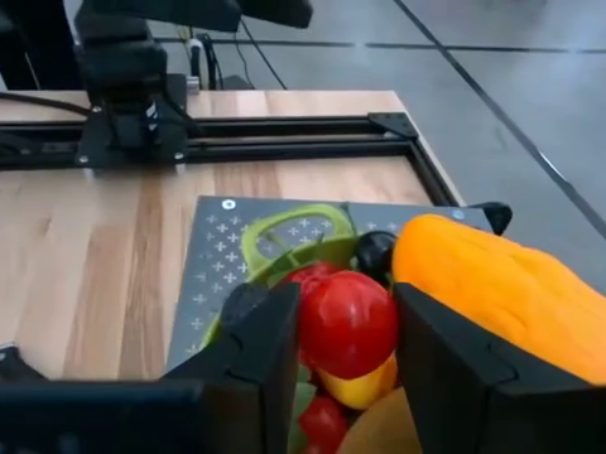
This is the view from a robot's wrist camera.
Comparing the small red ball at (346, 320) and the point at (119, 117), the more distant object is the point at (119, 117).
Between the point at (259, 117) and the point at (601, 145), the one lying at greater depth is the point at (601, 145).
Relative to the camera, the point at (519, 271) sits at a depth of 12.6 cm.
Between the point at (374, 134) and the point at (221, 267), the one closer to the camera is the point at (221, 267).
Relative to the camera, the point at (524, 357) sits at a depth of 6.5 cm.
